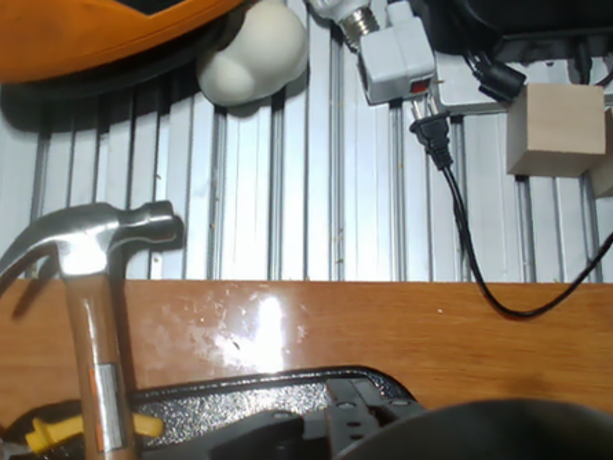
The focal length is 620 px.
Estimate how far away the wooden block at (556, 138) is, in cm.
42.9
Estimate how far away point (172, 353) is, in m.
0.447
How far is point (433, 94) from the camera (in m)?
0.469
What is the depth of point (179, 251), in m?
0.467
